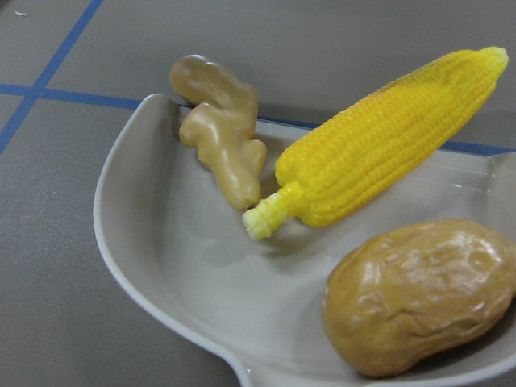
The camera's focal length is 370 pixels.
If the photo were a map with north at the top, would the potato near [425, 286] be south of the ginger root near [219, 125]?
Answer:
Yes
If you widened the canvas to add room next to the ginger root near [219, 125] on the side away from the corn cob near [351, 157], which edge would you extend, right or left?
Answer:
Left
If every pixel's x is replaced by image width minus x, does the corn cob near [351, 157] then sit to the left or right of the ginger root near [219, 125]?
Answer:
Left
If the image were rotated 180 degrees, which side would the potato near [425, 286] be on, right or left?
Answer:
Left
